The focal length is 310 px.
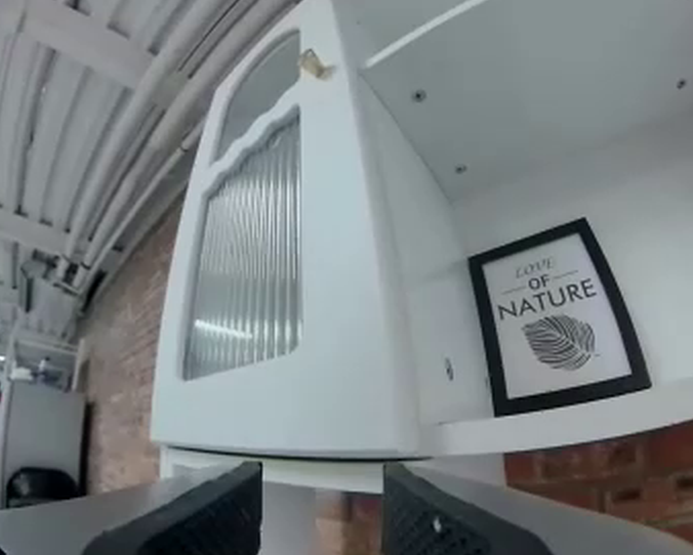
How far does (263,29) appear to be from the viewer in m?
0.945

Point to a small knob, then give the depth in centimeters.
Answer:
[310, 64], 27.2 centimeters

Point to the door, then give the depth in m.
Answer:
(259, 257), 0.248 m

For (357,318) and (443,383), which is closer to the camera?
(357,318)

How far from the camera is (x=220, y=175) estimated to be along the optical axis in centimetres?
36.6

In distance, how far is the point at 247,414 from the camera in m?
0.186

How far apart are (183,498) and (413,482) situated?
2.74 inches

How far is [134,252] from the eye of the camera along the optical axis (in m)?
1.882

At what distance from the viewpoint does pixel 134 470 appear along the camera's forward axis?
949 millimetres

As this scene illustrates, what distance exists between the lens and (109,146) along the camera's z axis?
47.07 inches

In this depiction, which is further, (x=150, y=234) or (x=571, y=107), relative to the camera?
(x=150, y=234)

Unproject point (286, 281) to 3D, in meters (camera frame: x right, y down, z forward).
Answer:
(-0.041, 0.002, 0.211)

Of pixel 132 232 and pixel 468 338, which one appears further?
pixel 132 232

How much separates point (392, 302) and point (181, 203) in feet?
5.463

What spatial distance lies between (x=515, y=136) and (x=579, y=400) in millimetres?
298

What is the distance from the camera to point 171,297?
33.6cm

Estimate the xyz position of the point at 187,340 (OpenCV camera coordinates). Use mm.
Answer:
(-160, 62, 283)

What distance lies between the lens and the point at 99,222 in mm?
1968

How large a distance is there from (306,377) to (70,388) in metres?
3.173
